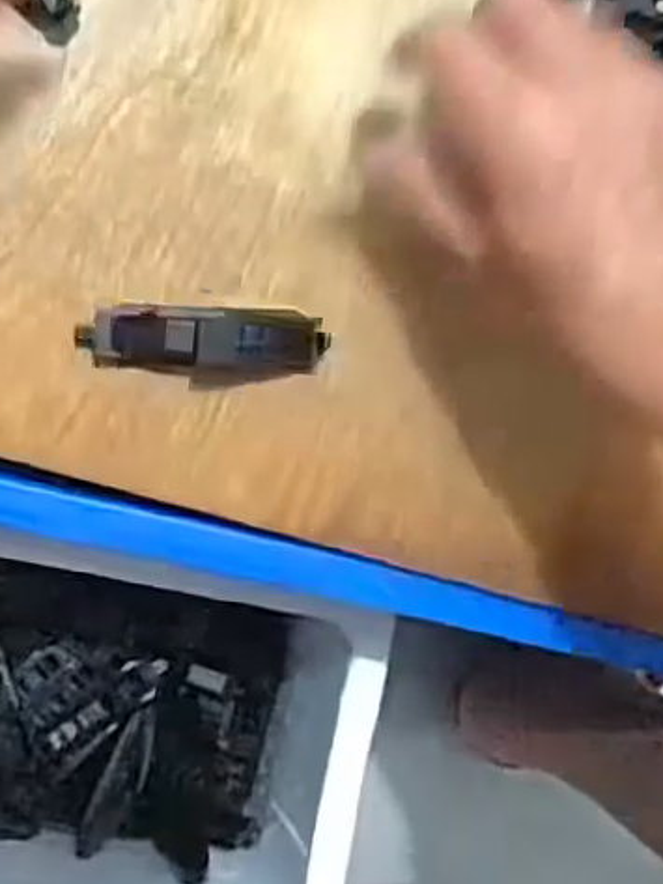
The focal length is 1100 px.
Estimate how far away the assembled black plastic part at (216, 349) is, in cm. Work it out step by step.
Edge pixels: (73, 341), (329, 347)
Real size ~ 8.5 cm
Size in the image = sqrt((329 - 73)**2 + (347 - 341)**2) = 256 px
Depth = focal length * real size / size in the image = 1100 * 8.5 / 256 = 36.5 cm
